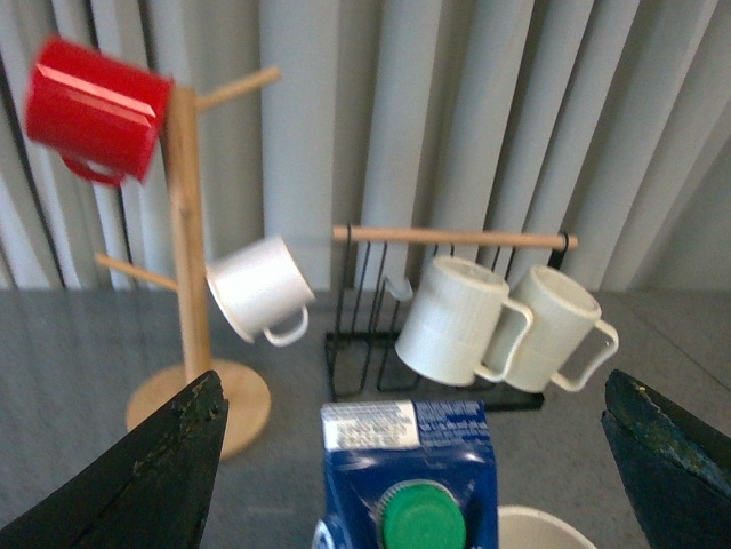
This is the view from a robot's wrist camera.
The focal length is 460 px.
From the lens, the cup located at column 259, row 288 is about 14 inches away.
The sideways correction needed to align the end effector with the cup located at column 259, row 288 is 4 inches left.
